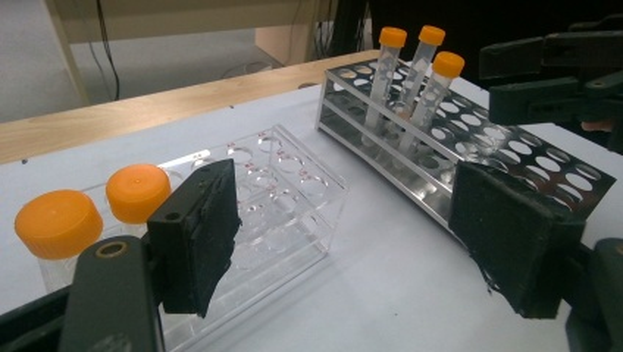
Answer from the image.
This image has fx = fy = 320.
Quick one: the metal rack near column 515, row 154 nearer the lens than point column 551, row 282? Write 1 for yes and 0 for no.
0
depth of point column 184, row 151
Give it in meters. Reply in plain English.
The z-distance from the camera to point column 184, row 151 is 0.309 meters.
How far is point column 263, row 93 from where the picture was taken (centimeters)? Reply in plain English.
Point column 263, row 93 sits 45.9 centimeters from the camera.
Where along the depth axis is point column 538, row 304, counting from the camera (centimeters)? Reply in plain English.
Point column 538, row 304 has a depth from the camera of 7.1 centimeters.
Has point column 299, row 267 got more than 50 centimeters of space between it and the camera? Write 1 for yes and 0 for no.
0
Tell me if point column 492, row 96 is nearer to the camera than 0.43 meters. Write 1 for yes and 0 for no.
1
